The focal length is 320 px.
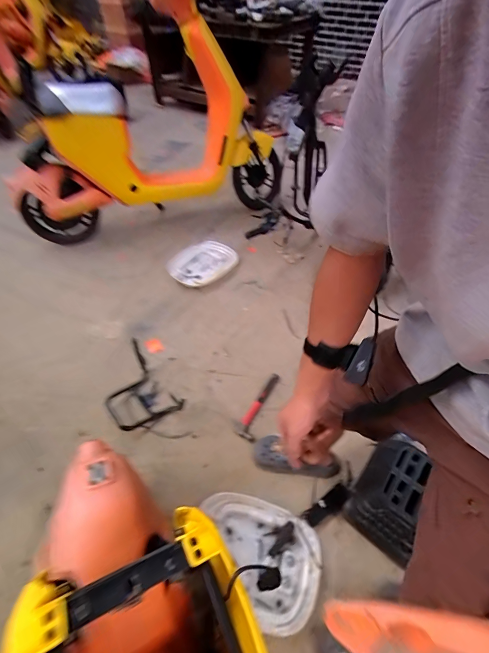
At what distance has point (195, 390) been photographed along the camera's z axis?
125.1 cm

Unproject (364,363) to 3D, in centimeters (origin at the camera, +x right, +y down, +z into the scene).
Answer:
(17.3, 5.4, 46.0)

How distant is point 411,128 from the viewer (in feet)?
0.75

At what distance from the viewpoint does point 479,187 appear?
214mm

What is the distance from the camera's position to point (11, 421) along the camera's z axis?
117.6 cm

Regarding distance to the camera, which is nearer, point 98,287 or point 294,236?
point 98,287

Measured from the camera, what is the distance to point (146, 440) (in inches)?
44.68

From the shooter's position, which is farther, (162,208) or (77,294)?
(162,208)

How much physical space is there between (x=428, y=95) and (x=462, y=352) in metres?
0.22

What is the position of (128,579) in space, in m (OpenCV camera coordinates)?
(-0.153, 0.333, 0.420)

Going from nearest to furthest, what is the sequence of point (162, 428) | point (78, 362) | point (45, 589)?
point (45, 589) < point (162, 428) < point (78, 362)

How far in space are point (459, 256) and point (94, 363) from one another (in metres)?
1.39

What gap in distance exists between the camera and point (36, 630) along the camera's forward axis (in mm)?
354

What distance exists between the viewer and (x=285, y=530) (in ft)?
3.02

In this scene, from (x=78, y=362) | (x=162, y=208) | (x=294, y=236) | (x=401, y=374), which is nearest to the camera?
(x=401, y=374)

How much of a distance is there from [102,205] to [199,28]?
102.5cm

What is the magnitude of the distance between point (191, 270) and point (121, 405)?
82.4cm

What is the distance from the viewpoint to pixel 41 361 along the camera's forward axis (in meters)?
1.26

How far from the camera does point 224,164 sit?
190.7cm

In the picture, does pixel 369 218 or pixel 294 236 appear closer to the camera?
pixel 369 218

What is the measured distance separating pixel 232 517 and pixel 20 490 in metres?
0.67

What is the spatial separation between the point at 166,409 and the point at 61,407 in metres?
0.43

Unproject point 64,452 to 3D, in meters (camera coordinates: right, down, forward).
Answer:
(-0.606, 0.424, 1.072)
